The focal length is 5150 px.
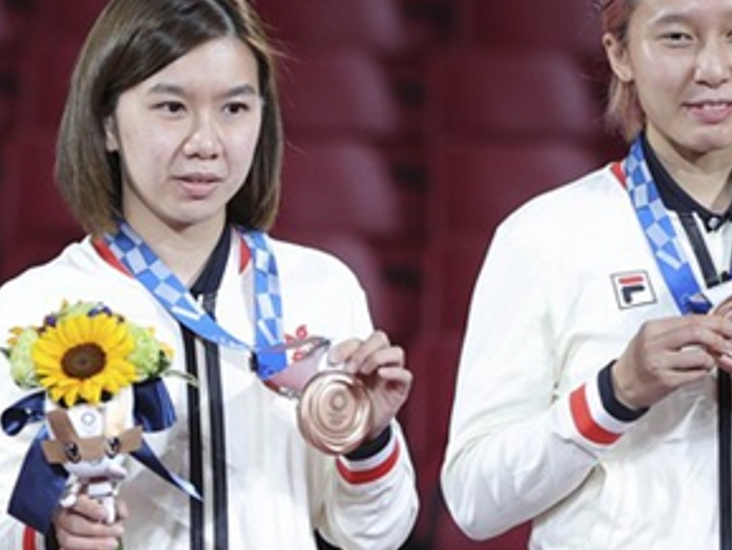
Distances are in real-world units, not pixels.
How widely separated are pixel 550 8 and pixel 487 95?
1.57 metres

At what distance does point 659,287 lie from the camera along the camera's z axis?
6909 mm

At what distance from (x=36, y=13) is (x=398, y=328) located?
3.35 m

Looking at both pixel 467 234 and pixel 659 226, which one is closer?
pixel 659 226

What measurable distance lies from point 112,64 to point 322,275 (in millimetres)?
409

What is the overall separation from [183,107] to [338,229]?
8691 millimetres

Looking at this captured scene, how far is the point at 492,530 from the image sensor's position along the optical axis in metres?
6.82

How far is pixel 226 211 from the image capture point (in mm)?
6708

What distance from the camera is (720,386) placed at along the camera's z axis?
681cm

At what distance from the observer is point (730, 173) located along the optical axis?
716 centimetres

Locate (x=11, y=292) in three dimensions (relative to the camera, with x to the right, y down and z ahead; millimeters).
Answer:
(-449, 22, 6505)

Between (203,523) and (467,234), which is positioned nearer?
(203,523)

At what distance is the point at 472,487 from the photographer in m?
6.77

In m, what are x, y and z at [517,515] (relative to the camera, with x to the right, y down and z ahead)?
(0.20, 0.32, 6.76)

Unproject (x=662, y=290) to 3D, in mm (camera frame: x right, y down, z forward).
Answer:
(396, 20, 6905)

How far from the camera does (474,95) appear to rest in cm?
1705

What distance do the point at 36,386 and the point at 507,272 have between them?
1.16 metres

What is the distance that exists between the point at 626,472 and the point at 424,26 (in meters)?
12.7

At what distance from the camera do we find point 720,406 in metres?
6.80

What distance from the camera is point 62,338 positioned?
5960 mm
